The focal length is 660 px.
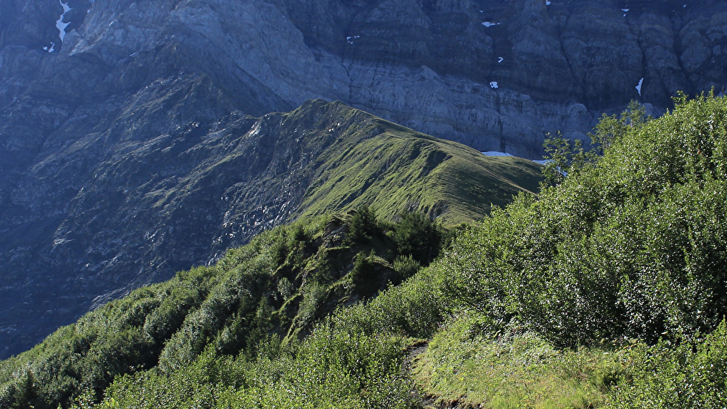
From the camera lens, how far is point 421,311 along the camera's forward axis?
98.4ft

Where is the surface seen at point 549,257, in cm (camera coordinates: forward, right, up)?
(2430, 713, -204)

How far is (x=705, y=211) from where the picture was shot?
16.4 m

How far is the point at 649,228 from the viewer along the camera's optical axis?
58.6 feet

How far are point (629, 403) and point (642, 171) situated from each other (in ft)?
45.9

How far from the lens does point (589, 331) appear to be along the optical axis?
18.3 meters

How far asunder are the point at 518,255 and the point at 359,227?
19531 millimetres

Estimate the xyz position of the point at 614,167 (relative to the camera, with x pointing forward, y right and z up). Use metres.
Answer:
(25.94, 10.32, 1.54)

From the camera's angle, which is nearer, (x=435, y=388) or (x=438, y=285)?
(x=435, y=388)

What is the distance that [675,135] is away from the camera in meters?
24.4

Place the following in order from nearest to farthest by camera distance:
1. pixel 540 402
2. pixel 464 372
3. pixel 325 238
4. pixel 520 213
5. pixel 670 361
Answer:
pixel 670 361
pixel 540 402
pixel 464 372
pixel 520 213
pixel 325 238

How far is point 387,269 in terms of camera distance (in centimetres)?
3959

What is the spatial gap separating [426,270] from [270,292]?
14062mm

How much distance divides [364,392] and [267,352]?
764 inches

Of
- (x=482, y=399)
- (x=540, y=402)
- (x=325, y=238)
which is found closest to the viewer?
(x=540, y=402)

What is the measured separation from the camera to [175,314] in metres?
51.8

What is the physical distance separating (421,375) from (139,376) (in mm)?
19538

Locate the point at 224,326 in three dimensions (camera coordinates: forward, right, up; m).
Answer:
(43.57, -8.58, -7.95)

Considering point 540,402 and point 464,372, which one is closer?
point 540,402

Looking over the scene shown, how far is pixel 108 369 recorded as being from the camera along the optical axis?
161 feet

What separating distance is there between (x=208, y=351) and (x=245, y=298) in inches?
362

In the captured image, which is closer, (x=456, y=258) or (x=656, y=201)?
(x=656, y=201)

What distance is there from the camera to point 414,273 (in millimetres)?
38787
